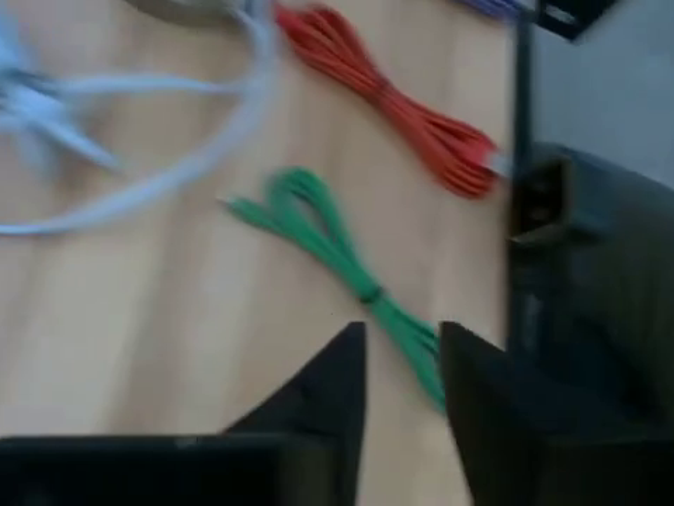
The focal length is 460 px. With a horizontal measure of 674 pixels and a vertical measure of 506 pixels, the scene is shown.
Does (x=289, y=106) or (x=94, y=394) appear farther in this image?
(x=289, y=106)

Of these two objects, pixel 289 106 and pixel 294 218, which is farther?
pixel 289 106

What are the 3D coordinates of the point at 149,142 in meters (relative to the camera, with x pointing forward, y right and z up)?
(0.230, -0.093, 0.055)

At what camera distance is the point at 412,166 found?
269 mm

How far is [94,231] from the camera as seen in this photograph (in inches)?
8.29

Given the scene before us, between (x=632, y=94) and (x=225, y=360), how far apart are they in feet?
6.338

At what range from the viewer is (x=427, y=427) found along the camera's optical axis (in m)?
0.226

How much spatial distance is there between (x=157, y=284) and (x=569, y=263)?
8.24 inches

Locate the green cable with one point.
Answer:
(343,260)

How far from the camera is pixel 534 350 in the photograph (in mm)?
256

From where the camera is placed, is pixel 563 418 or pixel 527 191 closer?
pixel 563 418

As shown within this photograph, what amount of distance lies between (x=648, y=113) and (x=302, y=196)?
74.10 inches

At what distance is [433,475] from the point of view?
0.719 feet

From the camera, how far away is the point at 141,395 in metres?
0.196

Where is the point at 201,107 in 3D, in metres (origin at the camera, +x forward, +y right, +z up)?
(0.243, -0.071, 0.077)

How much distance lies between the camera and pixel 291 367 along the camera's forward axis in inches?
8.53

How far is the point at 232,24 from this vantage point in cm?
26.2

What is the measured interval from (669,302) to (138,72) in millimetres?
577
